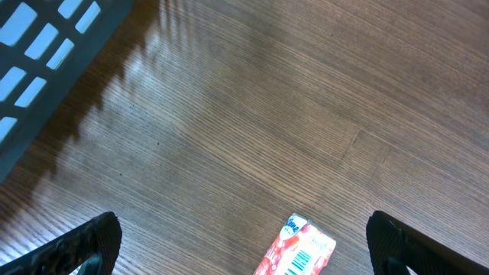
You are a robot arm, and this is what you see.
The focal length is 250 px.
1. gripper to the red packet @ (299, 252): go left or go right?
right
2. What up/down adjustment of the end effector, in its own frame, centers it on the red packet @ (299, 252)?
You'd move 8.9 cm down.
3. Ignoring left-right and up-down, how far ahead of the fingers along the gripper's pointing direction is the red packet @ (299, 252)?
Still 6.0 cm.
